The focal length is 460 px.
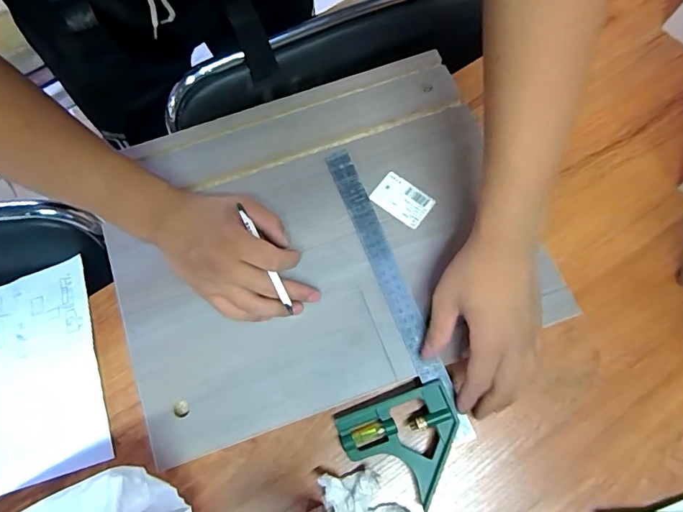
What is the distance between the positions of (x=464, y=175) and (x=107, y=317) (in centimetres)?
39.7

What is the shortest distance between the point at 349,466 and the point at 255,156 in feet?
1.075

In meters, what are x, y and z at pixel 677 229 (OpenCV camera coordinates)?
(0.342, -0.028, 0.501)

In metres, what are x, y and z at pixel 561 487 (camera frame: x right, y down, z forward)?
(0.191, 0.202, 0.421)

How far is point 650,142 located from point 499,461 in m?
0.381

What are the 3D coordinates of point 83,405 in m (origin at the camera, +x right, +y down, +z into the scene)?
(-0.244, 0.141, 0.420)

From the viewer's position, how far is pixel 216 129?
0.508 meters

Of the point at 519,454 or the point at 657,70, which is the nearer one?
the point at 519,454

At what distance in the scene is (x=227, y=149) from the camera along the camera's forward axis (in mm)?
505

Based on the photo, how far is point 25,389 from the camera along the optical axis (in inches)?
16.63

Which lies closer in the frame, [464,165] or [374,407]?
[374,407]

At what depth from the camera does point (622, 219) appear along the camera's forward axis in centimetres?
50.5

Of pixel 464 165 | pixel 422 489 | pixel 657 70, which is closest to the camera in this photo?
pixel 422 489

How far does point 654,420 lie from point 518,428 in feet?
0.421

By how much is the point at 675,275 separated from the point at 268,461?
0.436 metres

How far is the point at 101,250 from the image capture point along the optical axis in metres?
0.478

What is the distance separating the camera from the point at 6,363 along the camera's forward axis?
0.434m

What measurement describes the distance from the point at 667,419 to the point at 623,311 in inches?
4.04

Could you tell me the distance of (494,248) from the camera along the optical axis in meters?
0.370

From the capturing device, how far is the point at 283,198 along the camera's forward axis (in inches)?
19.53

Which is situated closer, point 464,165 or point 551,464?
point 551,464

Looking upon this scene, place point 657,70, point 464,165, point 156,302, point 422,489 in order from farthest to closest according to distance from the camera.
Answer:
point 657,70 > point 464,165 > point 156,302 > point 422,489

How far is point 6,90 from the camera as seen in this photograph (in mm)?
319
